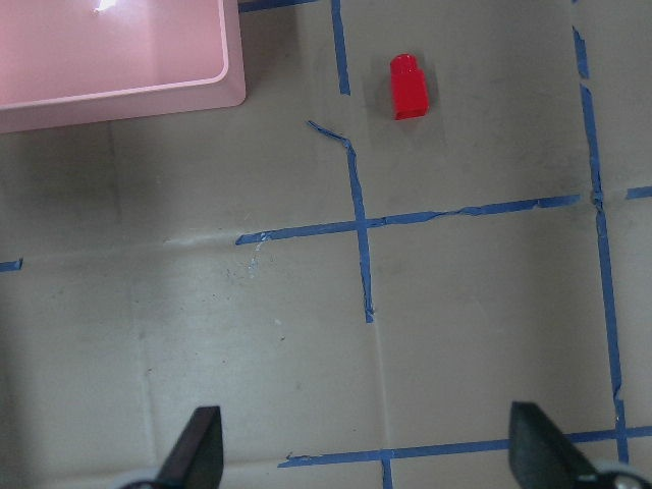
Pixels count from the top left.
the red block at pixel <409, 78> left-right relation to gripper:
right
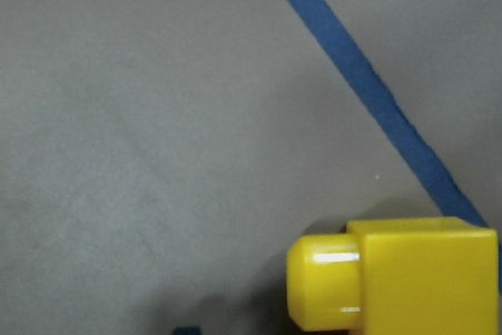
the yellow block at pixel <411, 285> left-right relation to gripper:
right
